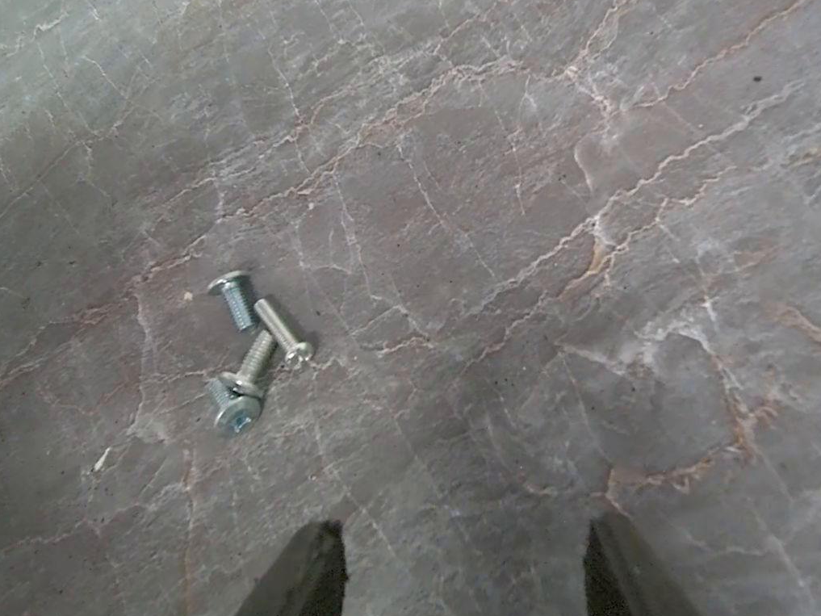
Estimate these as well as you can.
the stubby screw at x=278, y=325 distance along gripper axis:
6.3 cm.
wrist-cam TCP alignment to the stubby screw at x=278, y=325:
Left 5.2 cm, up 0.5 cm.
